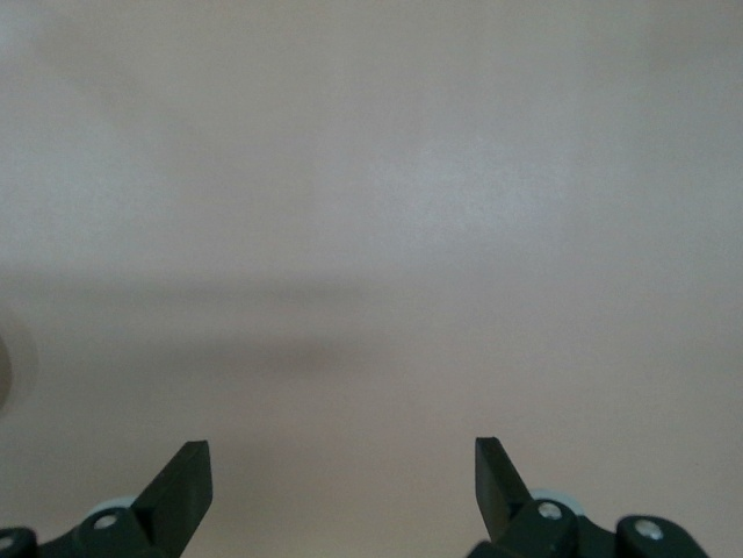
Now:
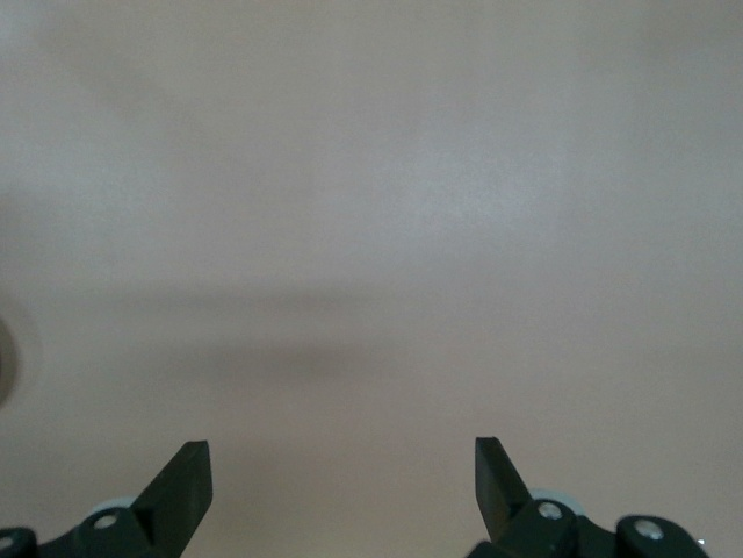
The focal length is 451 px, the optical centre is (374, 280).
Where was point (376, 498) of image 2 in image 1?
[376, 510]
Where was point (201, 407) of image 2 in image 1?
[199, 418]
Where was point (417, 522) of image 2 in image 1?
[417, 535]
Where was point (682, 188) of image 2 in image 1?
[686, 201]
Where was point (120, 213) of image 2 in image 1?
[117, 222]
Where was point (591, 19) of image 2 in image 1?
[596, 29]
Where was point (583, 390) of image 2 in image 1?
[585, 402]
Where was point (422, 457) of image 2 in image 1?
[422, 469]
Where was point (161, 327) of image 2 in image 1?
[159, 337]
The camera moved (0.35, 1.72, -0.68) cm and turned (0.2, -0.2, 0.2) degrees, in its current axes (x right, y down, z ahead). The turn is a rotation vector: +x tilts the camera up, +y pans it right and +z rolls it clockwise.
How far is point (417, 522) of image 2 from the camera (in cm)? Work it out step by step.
In image 1: (417, 535)
Lens distortion: small
With the camera's turn undone = (417, 535) rotated by (-0.2, 0.2, -0.2) degrees = (420, 537)
Disparity in y = 537 - 522 = 15 px
Pixels from centre = 537 - 280 = 257 px
Depth = (focal length * move down - pixels from centre * move ahead) / disparity = (451 * 1.72 - 257 * (-0.68)) / 15 = (775.72 - (-174.76)) / 15 = 950.48 / 15 = 63.4 cm
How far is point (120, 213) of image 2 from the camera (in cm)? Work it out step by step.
In image 1: (117, 222)
Lens distortion: small
With the camera's turn undone = (117, 222) rotated by (-0.2, 0.2, -0.2) degrees = (119, 225)
Disparity in y = 225 - 213 = 12 px
Pixels from centre = 225 - 280 = -55 px
Depth = (focal length * move down - pixels from centre * move ahead) / disparity = (451 * 1.72 - (-55) * (-0.68)) / 12 = (775.72 - 37.4) / 12 = 738.32 / 12 = 61.5 cm
